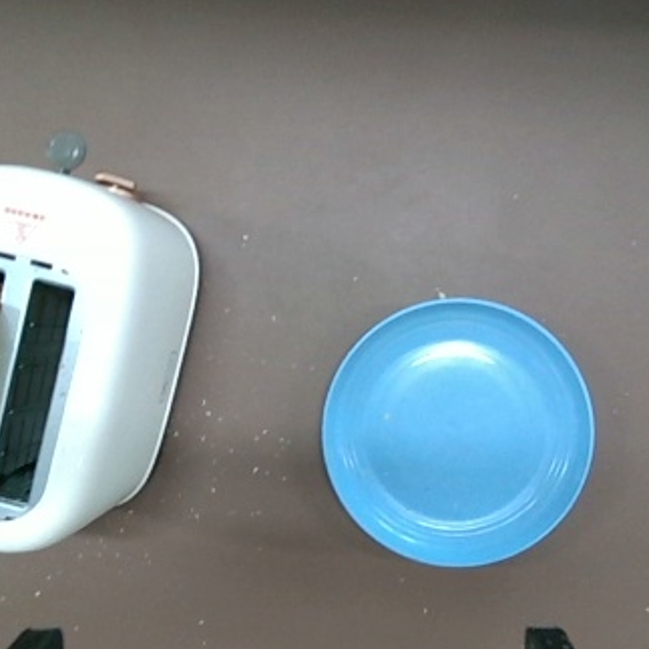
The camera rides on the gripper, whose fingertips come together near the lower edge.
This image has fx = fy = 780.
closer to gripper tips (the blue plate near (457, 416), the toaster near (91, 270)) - The toaster.
